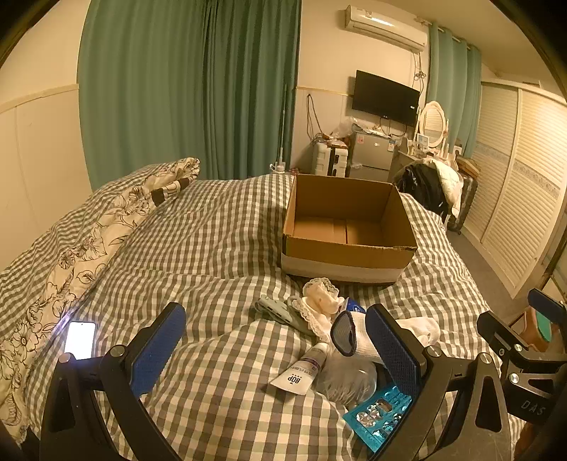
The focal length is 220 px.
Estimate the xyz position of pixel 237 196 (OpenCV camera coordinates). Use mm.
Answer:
(-87, -107, 499)

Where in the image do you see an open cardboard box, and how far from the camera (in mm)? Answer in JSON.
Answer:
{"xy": [346, 248], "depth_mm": 302}

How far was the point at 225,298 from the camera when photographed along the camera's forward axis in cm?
28.9

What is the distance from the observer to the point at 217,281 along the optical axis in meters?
0.346

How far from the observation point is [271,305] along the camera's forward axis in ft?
0.839

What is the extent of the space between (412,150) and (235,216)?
82.18 inches

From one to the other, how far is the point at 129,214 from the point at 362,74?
2208 millimetres

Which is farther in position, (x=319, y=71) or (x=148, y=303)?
(x=319, y=71)

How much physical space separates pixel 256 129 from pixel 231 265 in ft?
6.594

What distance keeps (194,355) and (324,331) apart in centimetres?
16.1

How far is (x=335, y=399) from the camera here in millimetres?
177

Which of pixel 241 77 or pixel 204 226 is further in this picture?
pixel 241 77

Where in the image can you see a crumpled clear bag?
(346, 381)

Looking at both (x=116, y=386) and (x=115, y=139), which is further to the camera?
(x=115, y=139)

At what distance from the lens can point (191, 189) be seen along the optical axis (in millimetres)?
664

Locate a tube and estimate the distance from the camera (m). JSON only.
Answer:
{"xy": [301, 371], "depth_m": 0.183}

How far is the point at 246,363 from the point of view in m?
0.197

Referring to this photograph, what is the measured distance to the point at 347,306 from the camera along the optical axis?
27.2 cm

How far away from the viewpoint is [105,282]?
1.183ft

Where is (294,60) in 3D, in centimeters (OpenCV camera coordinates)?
(18.8, -176.1, 156.2)
